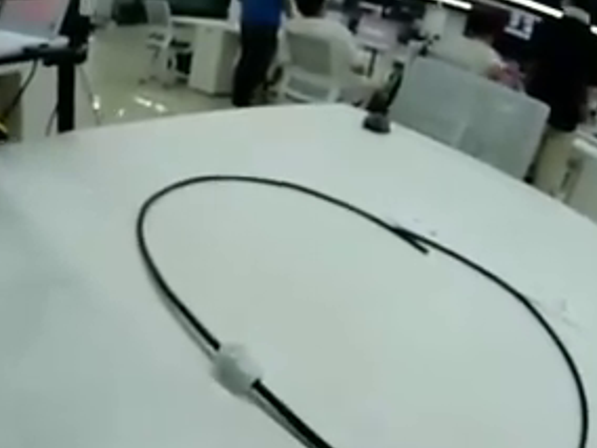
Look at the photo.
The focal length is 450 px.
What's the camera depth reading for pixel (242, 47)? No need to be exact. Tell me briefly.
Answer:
The range from the camera to pixel (242, 47) is 3.4 m.
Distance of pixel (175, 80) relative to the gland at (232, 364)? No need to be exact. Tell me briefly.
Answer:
The straight-line distance between the gland at (232, 364) and pixel (175, 80) is 4.5 m.
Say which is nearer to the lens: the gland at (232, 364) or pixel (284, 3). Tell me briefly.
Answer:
Between the gland at (232, 364) and pixel (284, 3), the lens is nearest to the gland at (232, 364).
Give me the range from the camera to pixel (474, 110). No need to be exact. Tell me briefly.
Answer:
Relative to the camera, pixel (474, 110) sits at a depth of 1.2 m.
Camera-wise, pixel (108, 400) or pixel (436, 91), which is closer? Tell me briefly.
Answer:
Comparing pixel (108, 400) with pixel (436, 91), the nearer to the camera is pixel (108, 400).
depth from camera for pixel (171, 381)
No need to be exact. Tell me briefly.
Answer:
Seen from the camera, pixel (171, 381) lies at a depth of 0.3 m.
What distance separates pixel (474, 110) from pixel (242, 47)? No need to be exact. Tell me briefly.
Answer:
The straight-line distance between pixel (474, 110) and pixel (242, 47) is 2.6 m.
